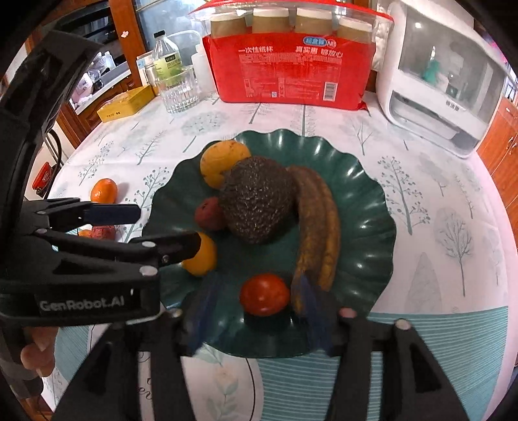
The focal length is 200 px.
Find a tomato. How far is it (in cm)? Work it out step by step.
Location: (264, 294)
Edges: (240, 303), (288, 287)
Size in pixels = sqrt((288 - 240)^2 + (303 - 287)^2) = 51 px
True size ≈ 3.7 cm
Depth = focal length * true size / size in pixels = 200 * 3.7 / 51 = 14.5 cm
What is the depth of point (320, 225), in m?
0.147
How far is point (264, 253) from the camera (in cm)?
17.3
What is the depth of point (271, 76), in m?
0.268
